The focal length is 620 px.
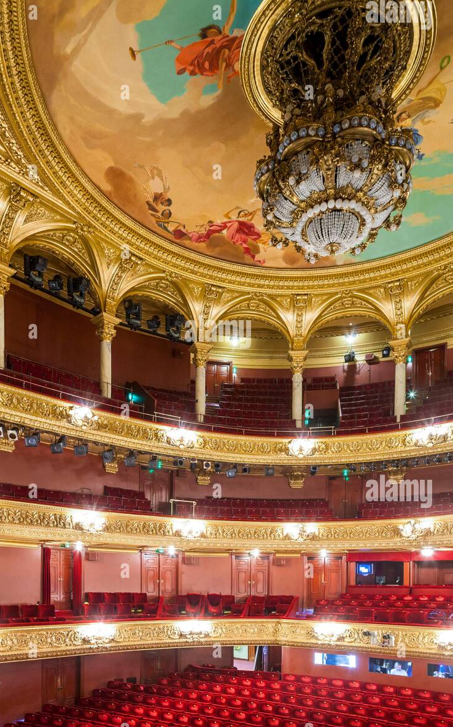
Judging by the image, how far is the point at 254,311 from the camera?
1771 cm

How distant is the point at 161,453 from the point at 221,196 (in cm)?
616

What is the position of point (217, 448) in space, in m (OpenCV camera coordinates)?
(-0.23, 2.18, 15.84)

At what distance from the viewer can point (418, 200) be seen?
1340 cm

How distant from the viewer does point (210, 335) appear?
678 inches

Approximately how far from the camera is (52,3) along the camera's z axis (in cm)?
885

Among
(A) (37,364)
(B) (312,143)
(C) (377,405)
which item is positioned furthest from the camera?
(C) (377,405)

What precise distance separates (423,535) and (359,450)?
2.61 meters

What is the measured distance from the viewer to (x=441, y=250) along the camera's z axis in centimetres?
1501

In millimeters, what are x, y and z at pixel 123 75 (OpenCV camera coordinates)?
(-1712, -4801, 10284)

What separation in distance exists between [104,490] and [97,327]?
169 inches

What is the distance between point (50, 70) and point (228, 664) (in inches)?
586

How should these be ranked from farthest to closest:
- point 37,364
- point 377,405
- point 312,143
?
point 377,405, point 37,364, point 312,143

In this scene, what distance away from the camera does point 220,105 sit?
11.1 metres

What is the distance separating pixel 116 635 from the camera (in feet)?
42.1

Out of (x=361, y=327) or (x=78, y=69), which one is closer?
(x=78, y=69)

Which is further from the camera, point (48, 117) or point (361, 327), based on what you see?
point (361, 327)

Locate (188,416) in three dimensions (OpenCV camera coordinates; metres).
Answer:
(-1.05, 1.45, 16.99)

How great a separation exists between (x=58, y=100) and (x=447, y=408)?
11.4 metres

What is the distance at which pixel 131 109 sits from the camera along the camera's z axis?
11.0 m

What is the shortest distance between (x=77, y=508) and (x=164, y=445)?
9.45 ft

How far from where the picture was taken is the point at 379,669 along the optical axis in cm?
1417

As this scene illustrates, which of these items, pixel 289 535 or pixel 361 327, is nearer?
pixel 289 535
